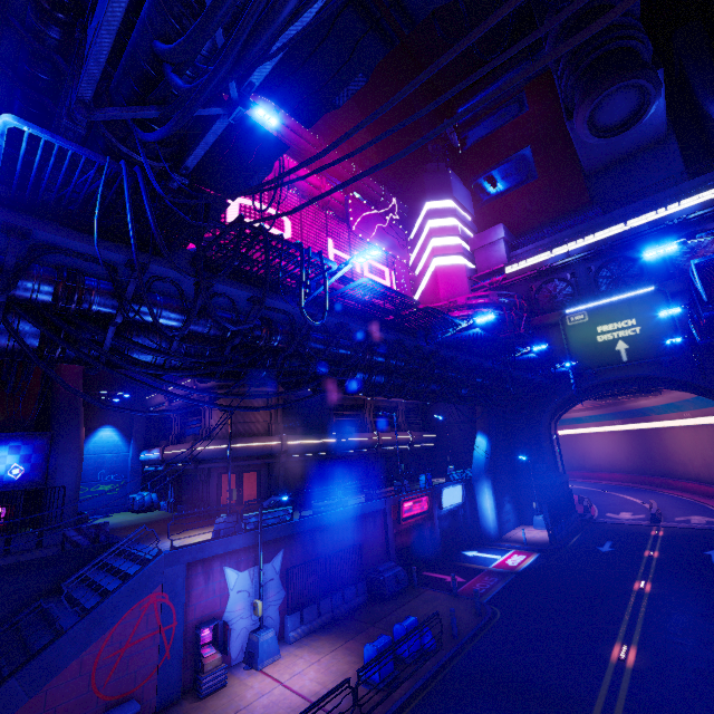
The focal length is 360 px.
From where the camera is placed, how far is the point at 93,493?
88.5 feet

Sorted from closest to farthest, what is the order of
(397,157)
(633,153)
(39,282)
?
(397,157)
(39,282)
(633,153)

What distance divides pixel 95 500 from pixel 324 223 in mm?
28242

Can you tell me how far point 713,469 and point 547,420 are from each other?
67.6 feet

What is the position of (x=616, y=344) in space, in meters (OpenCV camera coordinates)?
(21.34, -1.06, 29.38)

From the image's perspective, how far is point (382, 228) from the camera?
3750cm

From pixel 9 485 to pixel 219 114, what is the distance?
23415mm

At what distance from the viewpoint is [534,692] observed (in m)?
11.4

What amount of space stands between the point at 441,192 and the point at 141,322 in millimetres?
42489

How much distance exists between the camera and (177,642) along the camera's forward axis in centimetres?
1243

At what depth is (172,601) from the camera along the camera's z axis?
1258 cm

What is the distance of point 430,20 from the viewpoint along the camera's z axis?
52.5m

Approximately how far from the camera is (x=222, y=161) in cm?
1403

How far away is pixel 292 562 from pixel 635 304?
3153 cm

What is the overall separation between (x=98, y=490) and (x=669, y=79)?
72.9m

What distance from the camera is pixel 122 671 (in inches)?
441

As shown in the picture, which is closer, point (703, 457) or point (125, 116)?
point (125, 116)

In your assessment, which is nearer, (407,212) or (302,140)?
(302,140)

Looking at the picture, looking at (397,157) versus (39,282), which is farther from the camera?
(39,282)

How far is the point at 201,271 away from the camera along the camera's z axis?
6.12 meters

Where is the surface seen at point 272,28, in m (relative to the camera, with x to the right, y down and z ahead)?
(-0.85, -3.30, 3.58)

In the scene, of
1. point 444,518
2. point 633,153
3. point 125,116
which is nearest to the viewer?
point 125,116

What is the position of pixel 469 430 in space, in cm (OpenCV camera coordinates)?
(1144, 746, 3644)
